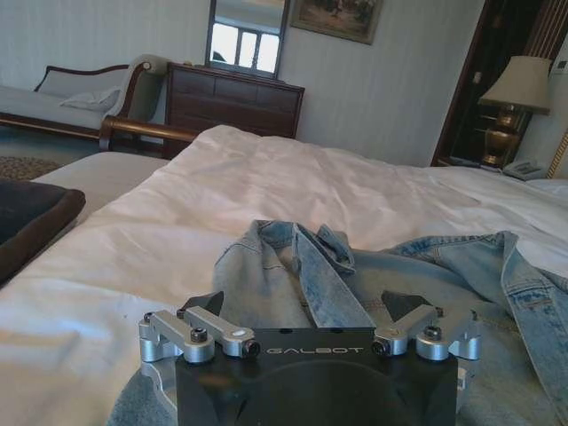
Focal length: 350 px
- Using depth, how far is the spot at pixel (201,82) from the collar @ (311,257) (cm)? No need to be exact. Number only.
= 297
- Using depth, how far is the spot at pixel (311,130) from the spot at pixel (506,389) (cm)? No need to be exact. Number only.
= 348
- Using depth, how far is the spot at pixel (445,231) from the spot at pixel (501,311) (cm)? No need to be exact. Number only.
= 34
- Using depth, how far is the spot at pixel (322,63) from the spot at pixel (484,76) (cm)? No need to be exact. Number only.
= 160
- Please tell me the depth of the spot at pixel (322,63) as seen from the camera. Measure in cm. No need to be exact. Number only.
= 345
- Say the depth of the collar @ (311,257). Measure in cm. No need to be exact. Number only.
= 34
